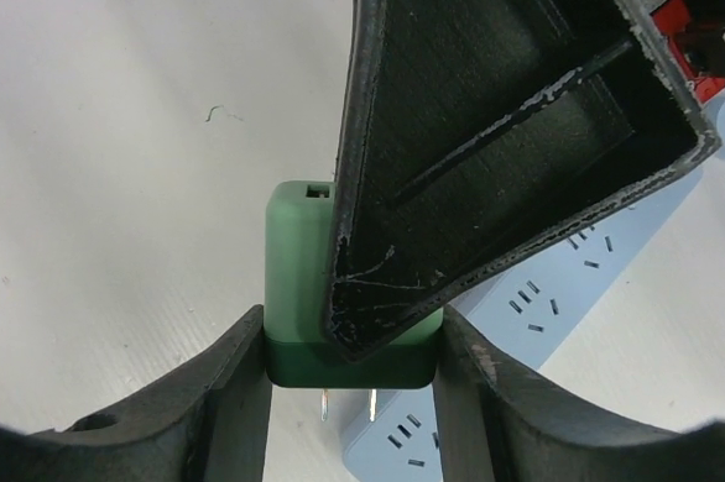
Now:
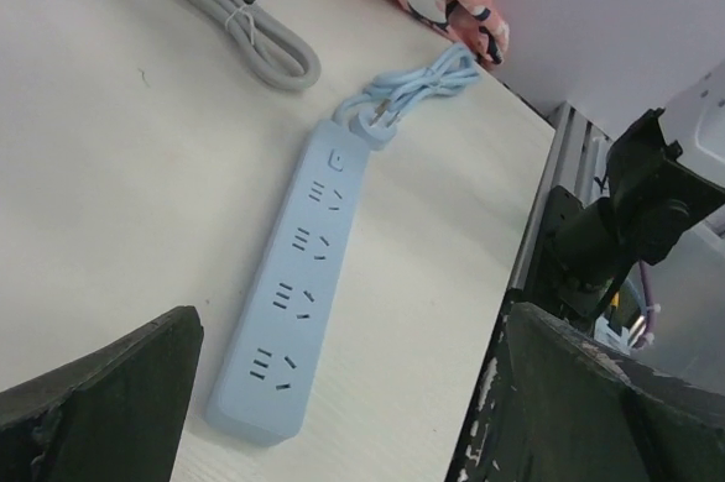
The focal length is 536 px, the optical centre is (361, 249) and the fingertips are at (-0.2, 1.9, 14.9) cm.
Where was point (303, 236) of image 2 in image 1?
[529, 294]
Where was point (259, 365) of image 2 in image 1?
[401, 431]
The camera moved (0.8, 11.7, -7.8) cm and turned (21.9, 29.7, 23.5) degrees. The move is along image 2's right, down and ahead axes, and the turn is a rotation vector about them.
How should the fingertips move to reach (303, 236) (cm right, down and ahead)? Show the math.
Same point in image 1: (529, 294)
Lens distortion: small
Without the rotation = (529, 294) rotated by (-21.9, -29.7, -23.5) degrees = (301, 492)
Parallax in y = 492 - 236 = 256 px
Pixels from centre = 492 - 249 = 243 px
Depth = (focal length * move down - pixels from centre * move ahead) / parallax = (536 * 11.7 - 243 * (-7.8)) / 256 = (6271.2 - (-1895.4)) / 256 = 8166.6 / 256 = 31.9 cm
Right of the camera = (x - centre x) * depth / focal length = (303 - 361) * 31.9 / 536 = -3.5 cm
Down from the camera = (y - centre y) * depth / focal length = (236 - 249) * 31.9 / 536 = -0.8 cm
From the fingertips = (right, down, depth) - fingertips = (-3.5, -0.8, 31.9) - (-0.2, 1.9, 14.9) = (-3.3, -2.7, 17.0) cm
If I closed now, would that point be between the fingertips? no
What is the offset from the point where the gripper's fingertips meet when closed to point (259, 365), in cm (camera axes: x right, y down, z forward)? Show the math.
Same point in image 1: (401, 431)
Lens distortion: small
Without the rotation = (401, 431) rotated by (-21.9, -29.7, -23.5) degrees = (236, 754)
Parallax in y = 754 - 365 = 389 px
Pixels from centre = 754 - 249 = 505 px
Depth = (focal length * move down - pixels from centre * move ahead) / parallax = (536 * 11.7 - 505 * (-7.8)) / 389 = (6271.2 - (-3939)) / 389 = 10210.2 / 389 = 26.2 cm
Right of the camera = (x - centre x) * depth / focal length = (259 - 361) * 26.2 / 536 = -5.0 cm
Down from the camera = (y - centre y) * depth / focal length = (365 - 249) * 26.2 / 536 = 5.7 cm
From the fingertips = (right, down, depth) - fingertips = (-5.0, 5.7, 26.2) - (-0.2, 1.9, 14.9) = (-4.8, 3.8, 11.3) cm
If I closed now, would that point be between the fingertips? no
